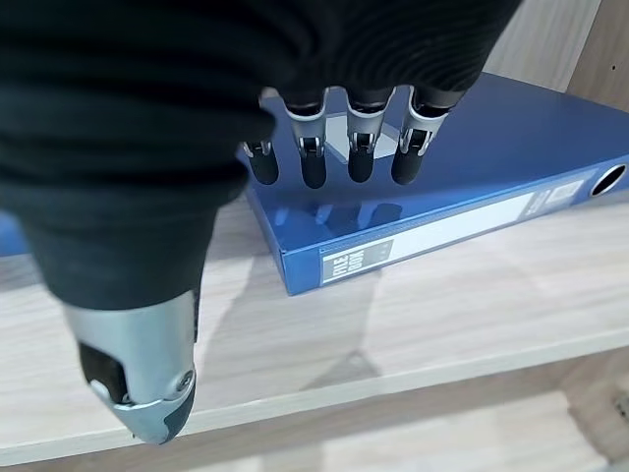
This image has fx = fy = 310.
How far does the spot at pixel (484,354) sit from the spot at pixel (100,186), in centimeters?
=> 17.7
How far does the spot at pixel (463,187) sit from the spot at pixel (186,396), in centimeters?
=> 19.0
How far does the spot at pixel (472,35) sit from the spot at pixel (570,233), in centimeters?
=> 22.0
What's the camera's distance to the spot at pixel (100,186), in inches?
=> 1.9
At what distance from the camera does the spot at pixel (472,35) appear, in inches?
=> 2.8
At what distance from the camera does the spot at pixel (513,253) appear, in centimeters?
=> 20.9
